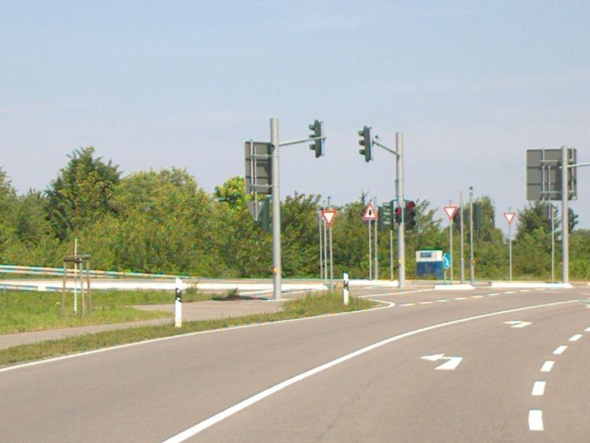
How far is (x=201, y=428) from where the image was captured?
902 inches

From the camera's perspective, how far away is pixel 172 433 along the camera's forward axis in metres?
22.2

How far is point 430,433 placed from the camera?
22.7 m

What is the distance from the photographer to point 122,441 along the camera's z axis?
2103 cm

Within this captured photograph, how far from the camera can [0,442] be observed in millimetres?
20855

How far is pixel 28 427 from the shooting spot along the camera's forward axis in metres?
22.7

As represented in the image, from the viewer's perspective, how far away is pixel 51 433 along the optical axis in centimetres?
2194

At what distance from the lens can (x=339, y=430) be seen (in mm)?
23036

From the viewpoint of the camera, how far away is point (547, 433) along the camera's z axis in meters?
22.9
